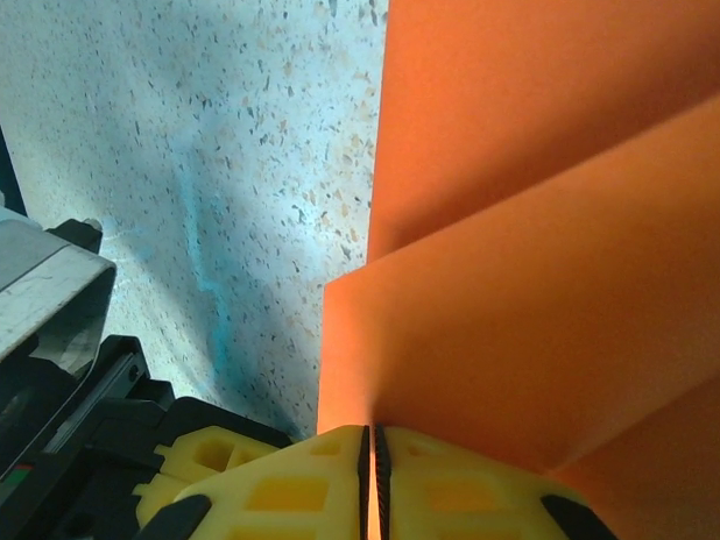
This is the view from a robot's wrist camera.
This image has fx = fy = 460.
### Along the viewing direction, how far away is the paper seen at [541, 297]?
2.5 in

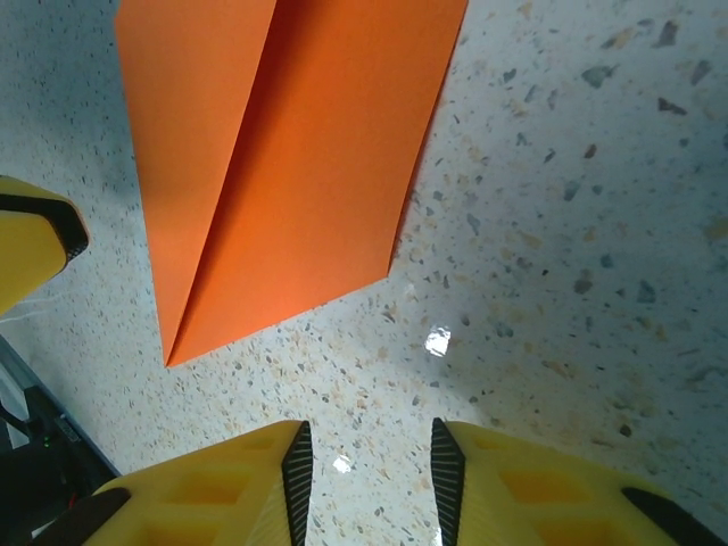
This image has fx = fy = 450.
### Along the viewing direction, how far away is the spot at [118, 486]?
2.6 in

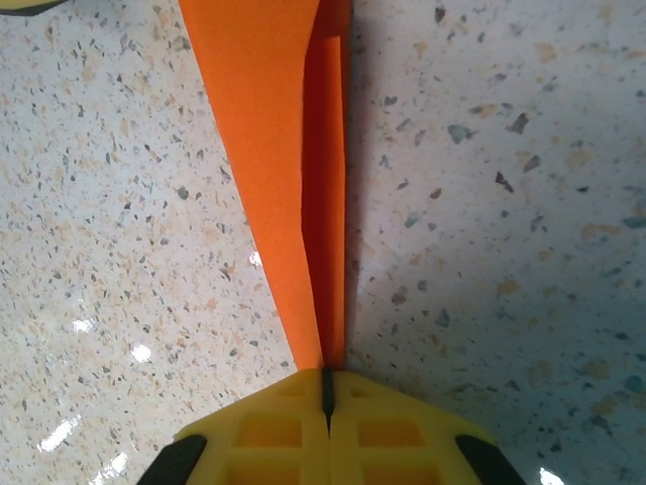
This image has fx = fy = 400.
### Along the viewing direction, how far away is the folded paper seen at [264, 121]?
3.3 in

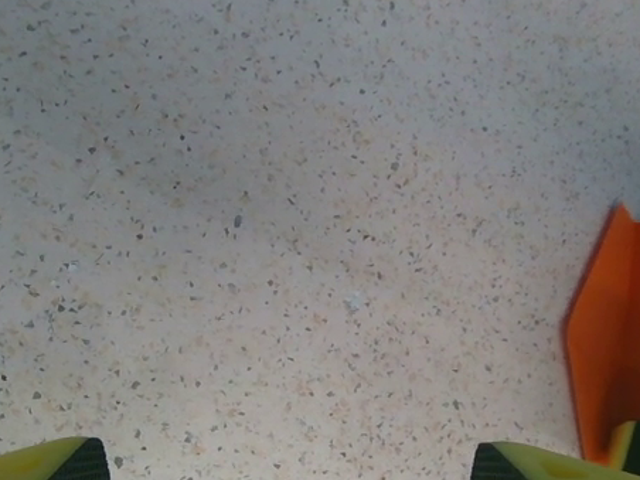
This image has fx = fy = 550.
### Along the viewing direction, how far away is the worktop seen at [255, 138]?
9.6 in

